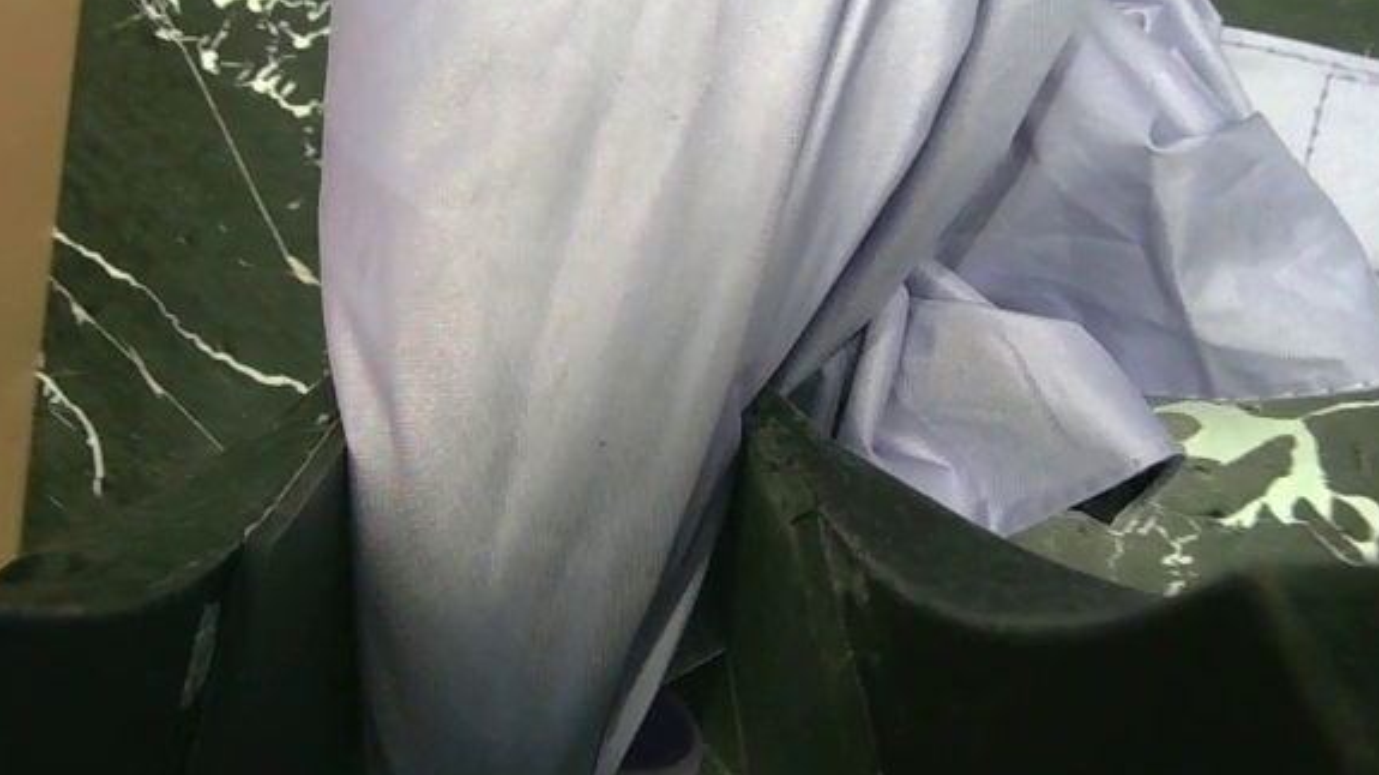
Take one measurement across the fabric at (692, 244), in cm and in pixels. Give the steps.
Actual size ≈ 12.1 cm
Edges: (322, 244), (1358, 244)
Apparent size = 1358 - 322 = 1036 px
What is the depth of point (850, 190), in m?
0.109
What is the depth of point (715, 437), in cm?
10.9
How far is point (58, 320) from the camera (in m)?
0.179
